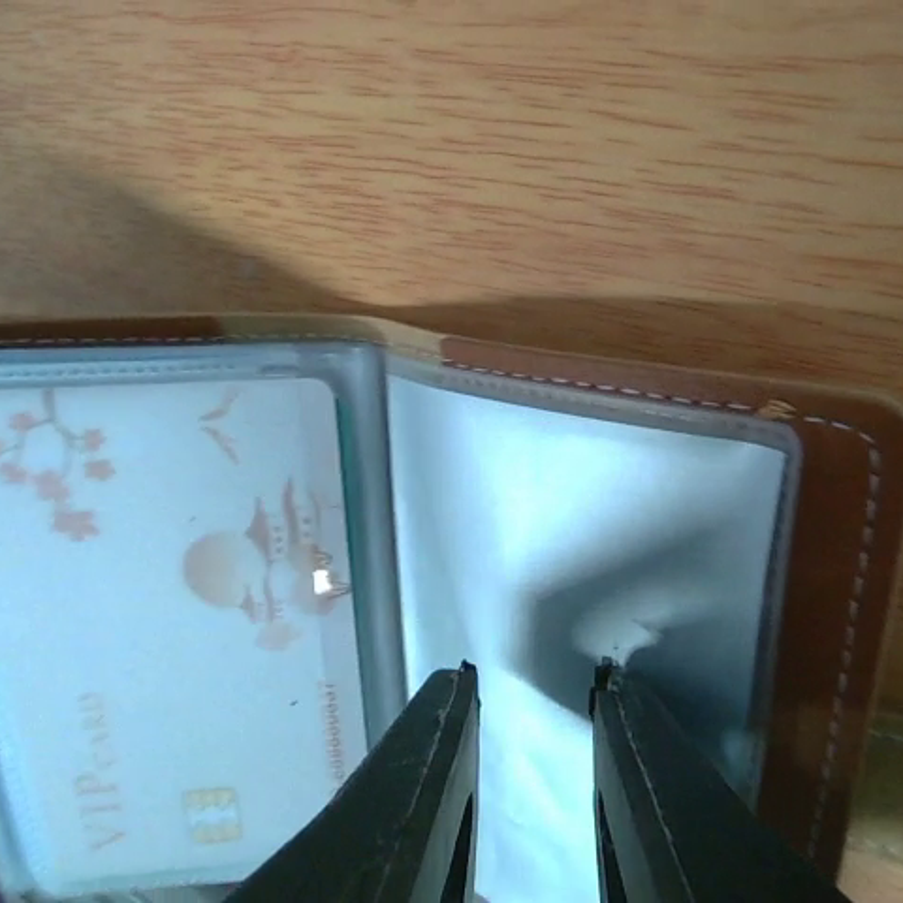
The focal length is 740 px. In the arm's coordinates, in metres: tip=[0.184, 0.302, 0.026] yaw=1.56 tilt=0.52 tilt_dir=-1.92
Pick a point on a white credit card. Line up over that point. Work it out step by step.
White credit card: pixel (145, 537)
Going straight down, the gripper lands at: (556, 685)
Error right in the image ≈ -0.058 m
Error up in the image ≈ 0.016 m
Image right, in the arm's axes = (cos(yaw), sin(yaw)) = (cos(1.56), sin(1.56)) = (0.011, 1.000)
Image up, in the arm's axes = (-sin(yaw), cos(yaw)) = (-1.000, 0.011)
Move = error right × image right + error up × image up = -0.058 × (0.011, 1.000) + 0.016 × (-1.000, 0.011) = (-0.017, -0.058) m
New position = tip + move = (0.184, 0.302) + (-0.017, -0.058) = (0.167, 0.244) m
Distance to move = √((-0.017)² + (-0.058)²) = 0.060 m
Lined up to begin with (within 0.02 m)? 0.060 ≥ 0.02, so no
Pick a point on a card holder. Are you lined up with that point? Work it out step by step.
Card holder: pixel (529, 516)
Going straight down, the gripper lands at: (556, 685)
Error right in the image ≈ -0.003 m
Error up in the image ≈ 0.024 m
Image right, in the arm's axes = (cos(yaw), sin(yaw)) = (cos(1.56), sin(1.56)) = (0.011, 1.000)
Image up, in the arm's axes = (-sin(yaw), cos(yaw)) = (-1.000, 0.011)
Move = error right × image right + error up × image up = -0.003 × (0.011, 1.000) + 0.024 × (-1.000, 0.011) = (-0.024, -0.003) m
New position = tip + move = (0.184, 0.302) + (-0.024, -0.003) = (0.160, 0.299) m
Distance to move = √((-0.024)² + (-0.003)²) = 0.024 m
Lined up (within 0.02 m)? 0.024 ≥ 0.02, so no
